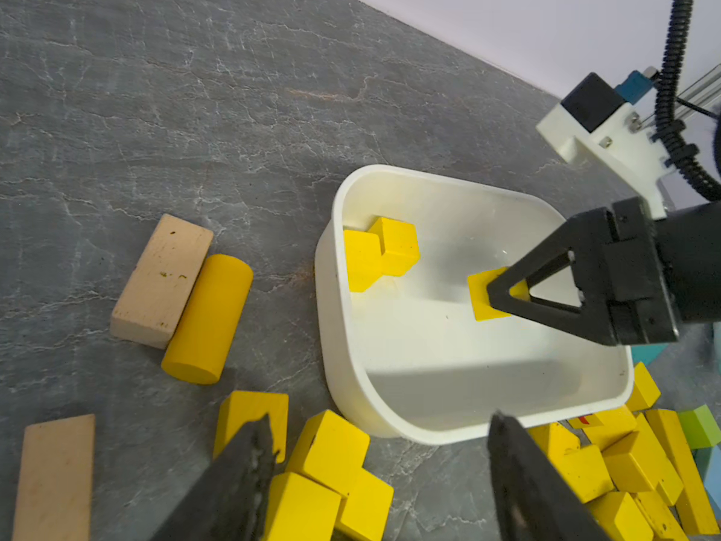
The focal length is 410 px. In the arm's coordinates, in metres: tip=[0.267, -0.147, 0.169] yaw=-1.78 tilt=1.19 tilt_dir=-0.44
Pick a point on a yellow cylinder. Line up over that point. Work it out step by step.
Yellow cylinder: at (208, 317)
Where the gripper would land: (214, 500)
Gap right in the image ≈ -0.027 m
Gap up in the image ≈ 0.072 m
Image right, in the arm's axes = (cos(yaw), sin(yaw)) = (cos(-1.78), sin(-1.78)) = (-0.208, -0.978)
Image up, in the arm's axes = (-sin(yaw), cos(yaw)) = (0.978, -0.208)
Move = gap right × image right + gap up × image up = -0.027 × (-0.208, -0.978) + 0.072 × (0.978, -0.208) = (0.076, 0.011) m
New position = tip + move = (0.267, -0.147) + (0.076, 0.011) = (0.343, -0.136) m
Length of the move = √(0.076² + 0.011²) = 0.077 m
Lined up to begin with (within 0.02 m)? 0.077 ≥ 0.02, so no
